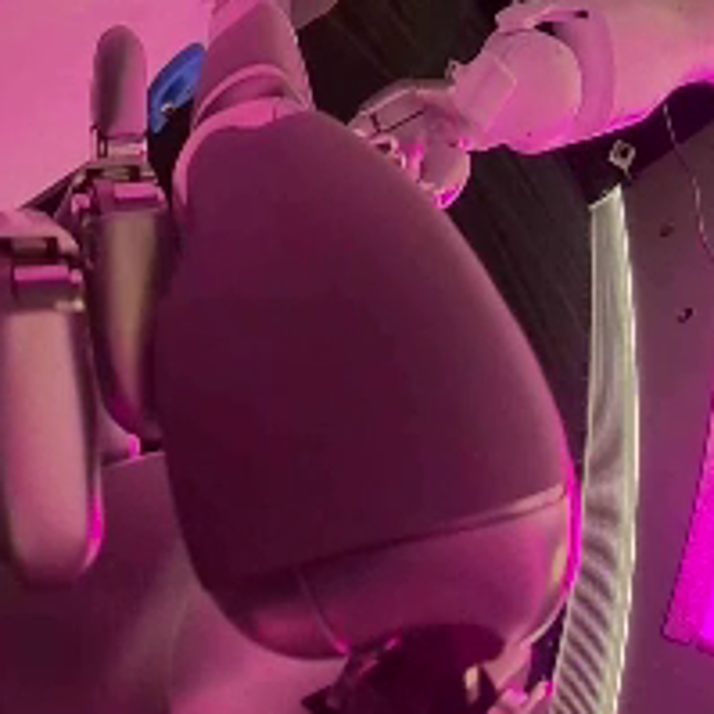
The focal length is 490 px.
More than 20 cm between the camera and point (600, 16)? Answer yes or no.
yes
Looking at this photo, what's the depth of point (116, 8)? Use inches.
7.3 in
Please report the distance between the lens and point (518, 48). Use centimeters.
37.2 cm
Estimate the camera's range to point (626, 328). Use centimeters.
265.4 cm
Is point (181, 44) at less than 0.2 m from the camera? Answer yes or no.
no
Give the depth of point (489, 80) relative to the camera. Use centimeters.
37.6 cm
